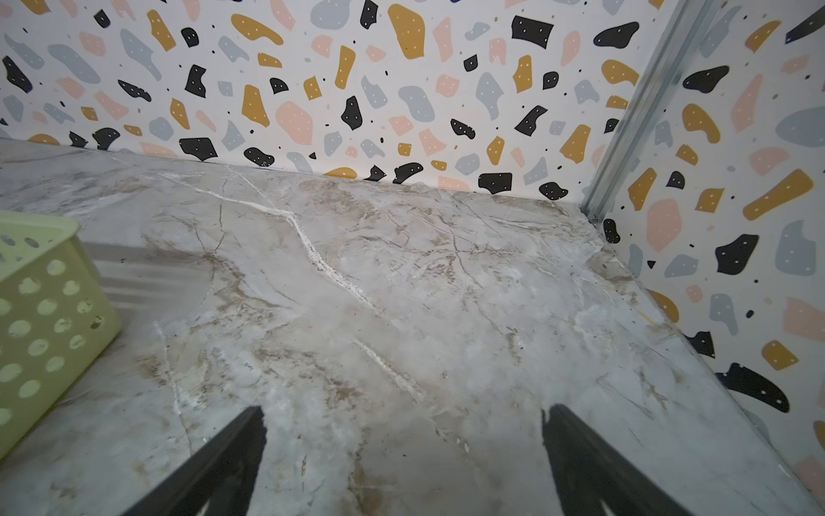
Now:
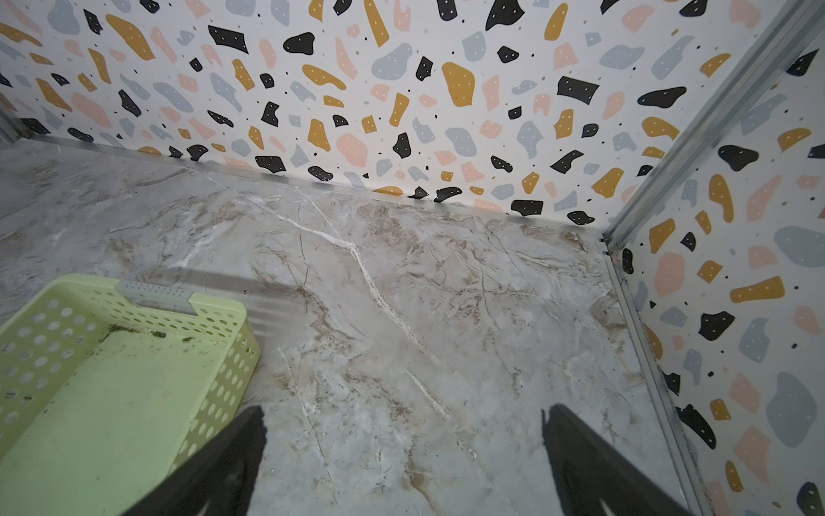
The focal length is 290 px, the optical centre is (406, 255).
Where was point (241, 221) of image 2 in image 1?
[143, 193]
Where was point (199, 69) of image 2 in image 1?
[106, 24]
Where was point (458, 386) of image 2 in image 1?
[432, 354]
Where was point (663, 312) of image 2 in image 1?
[667, 267]
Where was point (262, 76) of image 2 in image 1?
[184, 32]
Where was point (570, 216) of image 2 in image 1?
[542, 189]
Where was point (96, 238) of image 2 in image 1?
out of view
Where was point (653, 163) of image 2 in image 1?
[619, 116]
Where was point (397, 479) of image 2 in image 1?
[334, 503]
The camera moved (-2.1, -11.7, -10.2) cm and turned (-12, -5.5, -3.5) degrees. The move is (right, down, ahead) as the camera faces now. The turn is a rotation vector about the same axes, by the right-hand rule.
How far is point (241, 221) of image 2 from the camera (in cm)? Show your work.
Match in image 1: (143, 193)
Lens distortion: small
Corrected for the turn = (143, 193) rotated by (12, 5.5, 3.5) degrees = (179, 118)
Shift in y = 118 - 221 = -103 px
Pixels from centre = 118 - 255 = -137 px
Depth = (focal length · move down - pixels from centre · move ahead) / shift = (290 · (-11.7) - (-137) · (-10.2)) / (-103) = (-3393 - 1397.4) / (-103) = -4790.4 / (-103) = 46.5 cm
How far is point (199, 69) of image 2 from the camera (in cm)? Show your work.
Match in image 1: (106, 24)
Lens distortion: small, but non-square pixels can throw off triangulation
Estimated depth ≈ 45.6 cm
